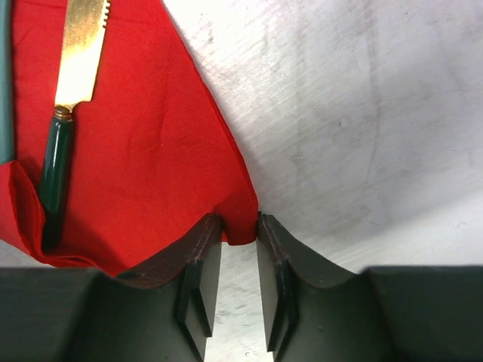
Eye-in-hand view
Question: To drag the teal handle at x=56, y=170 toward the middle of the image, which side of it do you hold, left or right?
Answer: right

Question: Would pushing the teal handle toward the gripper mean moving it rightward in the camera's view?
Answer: yes

